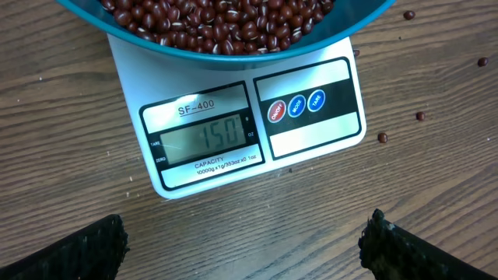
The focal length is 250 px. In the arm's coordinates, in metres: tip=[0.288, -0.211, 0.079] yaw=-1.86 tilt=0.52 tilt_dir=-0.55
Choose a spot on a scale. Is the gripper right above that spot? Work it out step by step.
Scale: at (229, 124)
Going straight down, the gripper lands at: (231, 192)
Gap right in the picture ≈ -0.004 m
Gap up in the picture ≈ 0.047 m
Picture right, in the arm's axes = (cos(yaw), sin(yaw)) = (cos(-1.86), sin(-1.86)) = (-0.285, -0.958)
Picture up, in the arm's axes = (-sin(yaw), cos(yaw)) = (0.958, -0.285)
Move = gap right × picture right + gap up × picture up = -0.004 × (-0.285, -0.958) + 0.047 × (0.958, -0.285) = (0.046, -0.010) m
Target = tip + move = (0.288, -0.211) + (0.046, -0.010) = (0.334, -0.221) m
Distance to move = √(0.046² + (-0.010)²) = 0.047 m
Lined up (within 0.02 m)? 0.047 ≥ 0.02, so no
